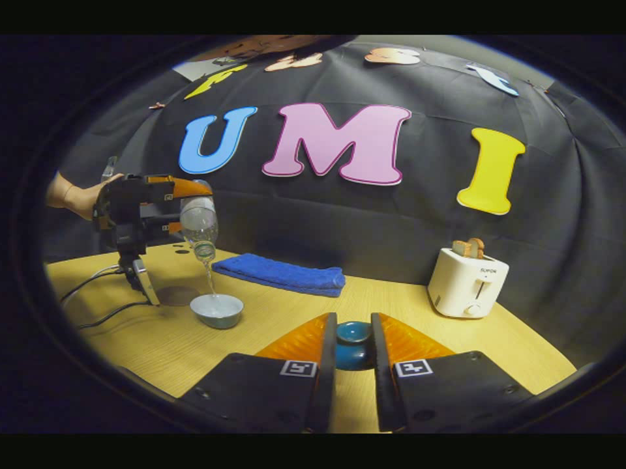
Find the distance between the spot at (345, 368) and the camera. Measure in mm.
About 98 mm.

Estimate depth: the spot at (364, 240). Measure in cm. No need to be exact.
Roughly 56 cm.

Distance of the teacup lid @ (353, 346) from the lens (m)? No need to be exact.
It's roughly 0.11 m from the lens.

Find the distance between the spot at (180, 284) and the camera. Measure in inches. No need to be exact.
Approximately 16 in.

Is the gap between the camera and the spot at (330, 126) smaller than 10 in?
No.

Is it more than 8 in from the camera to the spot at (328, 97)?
Yes.

